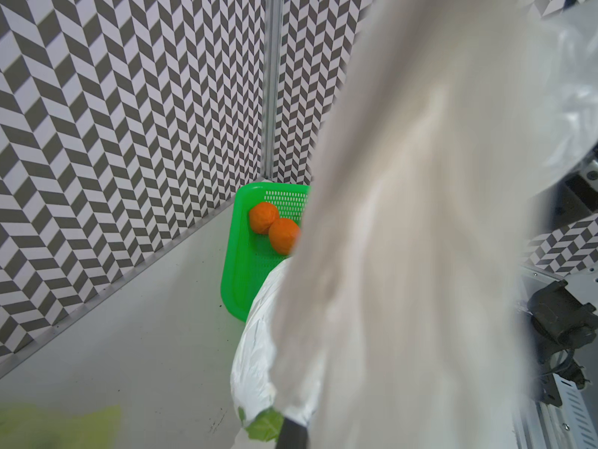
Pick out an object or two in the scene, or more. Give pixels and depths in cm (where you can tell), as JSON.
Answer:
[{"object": "yellow-green plastic bag", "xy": [14, 423], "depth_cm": 28.7}, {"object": "green basket", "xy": [239, 264]}]

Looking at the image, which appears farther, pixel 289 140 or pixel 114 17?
pixel 289 140

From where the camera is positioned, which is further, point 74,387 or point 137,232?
point 137,232

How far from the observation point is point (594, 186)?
0.158 metres

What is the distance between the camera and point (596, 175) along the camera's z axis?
156 millimetres

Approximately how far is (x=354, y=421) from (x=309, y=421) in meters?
0.014

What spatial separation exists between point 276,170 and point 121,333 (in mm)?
616

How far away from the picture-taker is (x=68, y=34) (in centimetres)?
31.4

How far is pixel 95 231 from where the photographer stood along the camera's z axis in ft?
1.342

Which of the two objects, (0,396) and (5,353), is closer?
(0,396)

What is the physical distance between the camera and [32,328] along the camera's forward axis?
36.6 cm

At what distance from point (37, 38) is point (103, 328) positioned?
1.210 ft

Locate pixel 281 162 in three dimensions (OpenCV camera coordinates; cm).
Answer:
(-5.2, -18.8, 84.2)

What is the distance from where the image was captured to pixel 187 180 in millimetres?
557

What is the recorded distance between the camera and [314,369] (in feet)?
0.235

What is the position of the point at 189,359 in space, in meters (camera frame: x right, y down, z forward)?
(-0.171, 0.198, 0.379)

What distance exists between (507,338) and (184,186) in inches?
22.96

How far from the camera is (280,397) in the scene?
6.7cm
